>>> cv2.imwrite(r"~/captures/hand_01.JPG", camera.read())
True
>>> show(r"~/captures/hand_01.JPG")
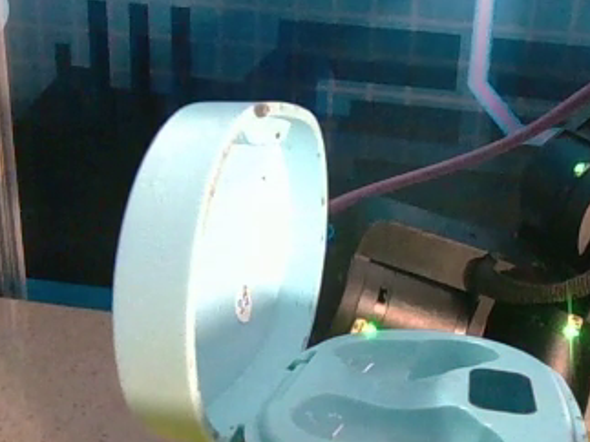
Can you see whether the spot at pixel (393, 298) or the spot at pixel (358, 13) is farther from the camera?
the spot at pixel (358, 13)
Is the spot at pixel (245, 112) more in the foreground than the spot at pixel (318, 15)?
yes
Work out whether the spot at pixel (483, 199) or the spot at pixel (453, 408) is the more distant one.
the spot at pixel (483, 199)
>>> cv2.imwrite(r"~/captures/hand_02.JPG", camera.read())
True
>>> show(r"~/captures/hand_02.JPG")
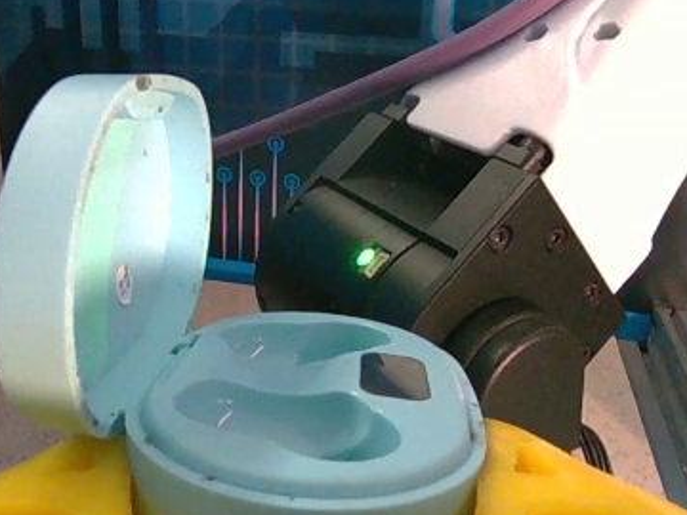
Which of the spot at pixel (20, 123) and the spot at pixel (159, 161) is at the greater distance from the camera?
the spot at pixel (20, 123)
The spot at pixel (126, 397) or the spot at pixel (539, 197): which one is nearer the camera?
the spot at pixel (126, 397)
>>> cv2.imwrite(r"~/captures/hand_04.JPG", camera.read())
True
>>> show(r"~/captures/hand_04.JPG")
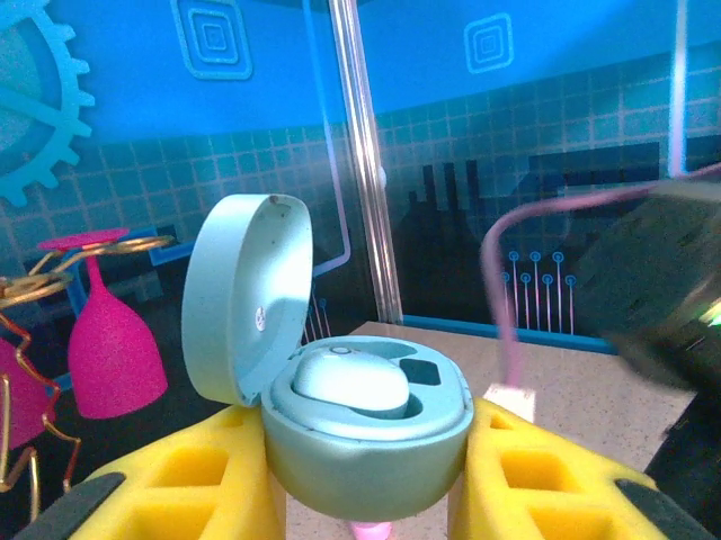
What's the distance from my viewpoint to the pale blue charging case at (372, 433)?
approx. 6.5 cm
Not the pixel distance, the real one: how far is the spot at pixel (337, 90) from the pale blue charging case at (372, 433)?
approx. 83.4 cm
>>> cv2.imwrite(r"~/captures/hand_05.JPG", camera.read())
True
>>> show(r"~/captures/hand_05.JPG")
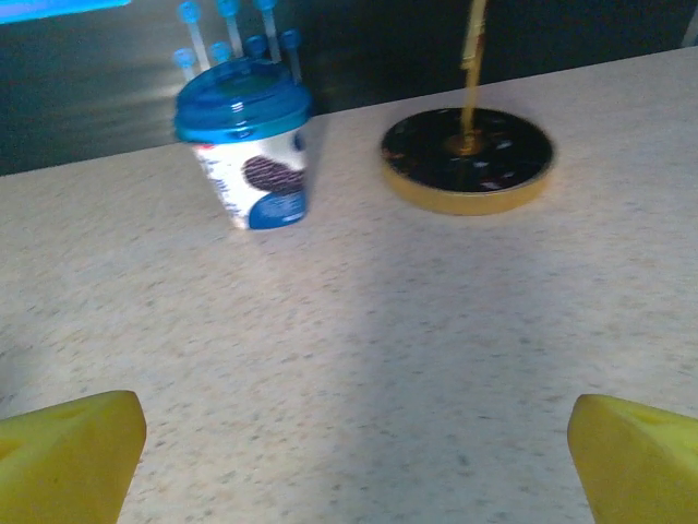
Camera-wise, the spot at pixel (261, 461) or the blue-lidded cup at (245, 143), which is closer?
the spot at pixel (261, 461)
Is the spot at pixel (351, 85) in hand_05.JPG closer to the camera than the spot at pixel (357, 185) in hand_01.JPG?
yes
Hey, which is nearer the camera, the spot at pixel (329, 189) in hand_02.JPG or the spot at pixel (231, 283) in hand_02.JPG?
the spot at pixel (329, 189) in hand_02.JPG
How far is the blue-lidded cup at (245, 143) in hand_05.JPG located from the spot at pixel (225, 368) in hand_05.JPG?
approx. 14.8 cm
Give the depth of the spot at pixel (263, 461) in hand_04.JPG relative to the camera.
approx. 6.7 cm
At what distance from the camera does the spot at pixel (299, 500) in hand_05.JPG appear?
approx. 20.6 cm
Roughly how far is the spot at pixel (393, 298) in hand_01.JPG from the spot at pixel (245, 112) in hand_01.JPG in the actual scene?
approx. 19.4 cm
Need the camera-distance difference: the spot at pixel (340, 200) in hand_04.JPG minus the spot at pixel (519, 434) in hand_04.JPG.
approx. 76.5 cm
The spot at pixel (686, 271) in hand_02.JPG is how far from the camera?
approx. 72.3 cm
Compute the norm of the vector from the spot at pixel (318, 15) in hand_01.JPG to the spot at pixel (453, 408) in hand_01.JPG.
approx. 62.9 cm
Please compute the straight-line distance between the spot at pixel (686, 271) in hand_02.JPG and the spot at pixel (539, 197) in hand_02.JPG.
approx. 62.8 cm
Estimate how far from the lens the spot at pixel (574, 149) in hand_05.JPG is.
approx. 40.0 cm
